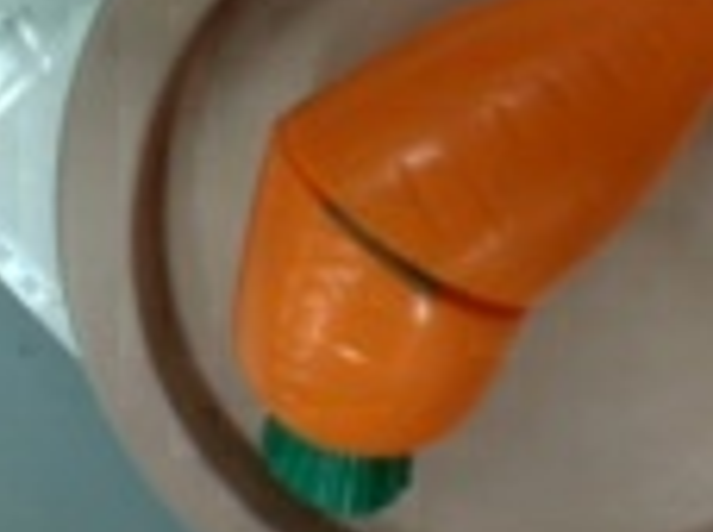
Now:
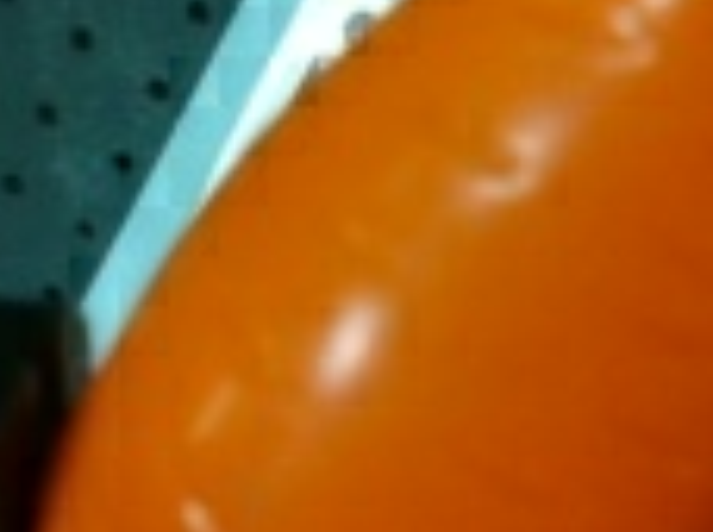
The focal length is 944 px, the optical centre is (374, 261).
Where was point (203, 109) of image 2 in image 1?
out of view
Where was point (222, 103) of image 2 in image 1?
out of view
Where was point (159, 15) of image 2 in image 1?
out of view
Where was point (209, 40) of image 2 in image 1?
out of view
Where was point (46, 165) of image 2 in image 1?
out of view
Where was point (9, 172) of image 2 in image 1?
out of view
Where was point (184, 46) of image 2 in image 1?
out of view
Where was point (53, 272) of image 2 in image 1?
out of view
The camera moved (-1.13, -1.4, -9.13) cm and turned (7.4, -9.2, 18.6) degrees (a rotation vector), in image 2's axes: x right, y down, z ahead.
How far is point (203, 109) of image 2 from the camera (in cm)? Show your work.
In image 1: out of view, so can't triangulate
Depth by eye ≈ 26.1 cm
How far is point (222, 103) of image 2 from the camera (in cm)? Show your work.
In image 1: out of view, so can't triangulate
Depth by eye ≈ 25.8 cm
